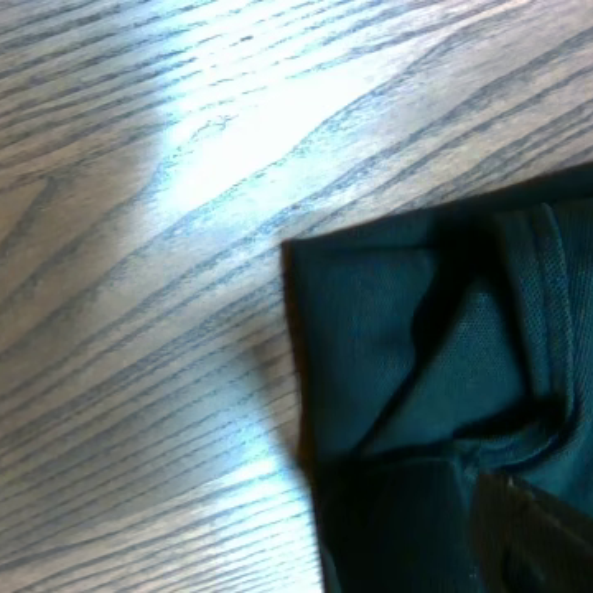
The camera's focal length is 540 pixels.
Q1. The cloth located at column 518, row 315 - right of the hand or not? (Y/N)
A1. Y

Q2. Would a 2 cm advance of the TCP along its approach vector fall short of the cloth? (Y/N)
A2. Y

